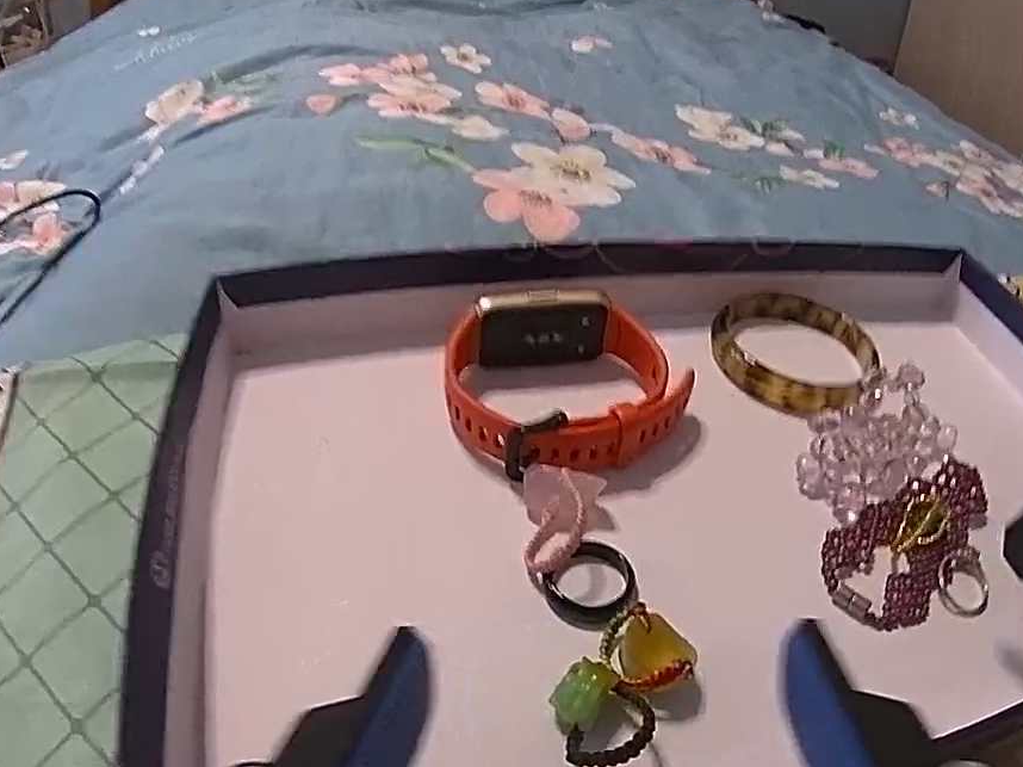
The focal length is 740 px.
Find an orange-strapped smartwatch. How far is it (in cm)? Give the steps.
Position in the image: (534, 325)
Opposite edges: (446, 397), (668, 364)
Apparent size = √((668 − 446)² + (397 − 364)²) = 224 px
Actual size ≈ 6.8 cm
Distance from the camera = focal length × actual size / apparent size = 740 × 6.8 / 224 = 22.5 cm
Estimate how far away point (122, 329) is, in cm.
32.7
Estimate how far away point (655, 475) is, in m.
0.208
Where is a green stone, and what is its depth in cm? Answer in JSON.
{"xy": [581, 696], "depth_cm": 14.5}
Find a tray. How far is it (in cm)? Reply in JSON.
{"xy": [322, 513], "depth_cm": 18.4}
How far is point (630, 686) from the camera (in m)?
0.152
